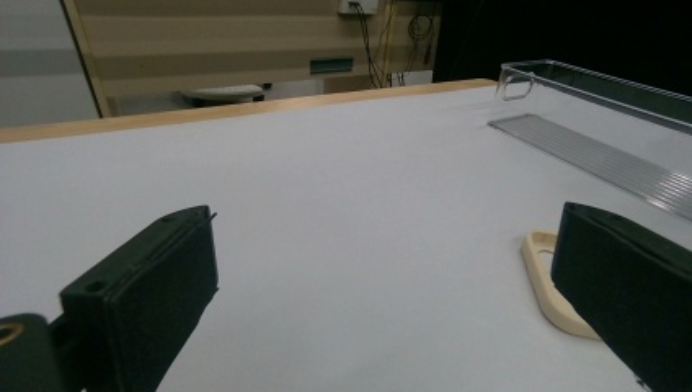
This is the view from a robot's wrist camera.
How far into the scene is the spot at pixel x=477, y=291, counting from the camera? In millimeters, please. Roughly 214mm from the viewpoint.
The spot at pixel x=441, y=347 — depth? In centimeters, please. Roughly 18.2cm from the viewpoint.
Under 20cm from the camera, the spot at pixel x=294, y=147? Nope
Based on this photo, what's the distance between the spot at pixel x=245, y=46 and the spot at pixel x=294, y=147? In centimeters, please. Straight line: 118.2cm.
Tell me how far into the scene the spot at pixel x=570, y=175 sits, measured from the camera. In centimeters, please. Roughly 35.1cm from the viewpoint.
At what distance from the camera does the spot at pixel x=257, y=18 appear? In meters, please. Around 1.320m.
